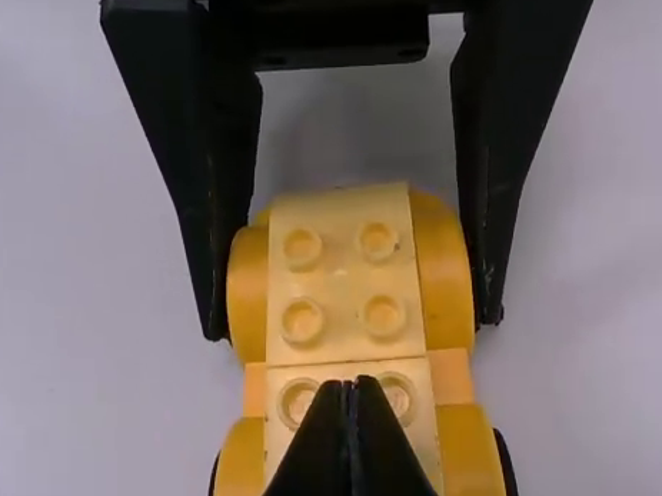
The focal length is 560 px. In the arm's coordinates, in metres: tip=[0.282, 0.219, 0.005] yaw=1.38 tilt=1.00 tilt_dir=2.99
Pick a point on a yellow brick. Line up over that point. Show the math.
Yellow brick: at (348, 315)
Going straight down, the gripper lands at: (367, 449)
Error right in the image ≈ -0.001 m
Error up in the image ≈ 0.023 m
Image right, in the arm's axes = (cos(yaw), sin(yaw)) = (cos(1.38), sin(1.38)) = (0.190, 0.982)
Image up, in the arm's axes = (-sin(yaw), cos(yaw)) = (-0.982, 0.190)
Move = error right * image right + error up * image up = -0.001 * (0.190, 0.982) + 0.023 * (-0.982, 0.190) = (-0.023, 0.003) m
New position = tip + move = (0.282, 0.219) + (-0.023, 0.003) = (0.259, 0.222) m
Length of the move = sqrt((-0.023)^2 + 0.003^2) = 0.023 m
Lined up before the move (within 0.02 m)? 0.023 >= 0.02, so no
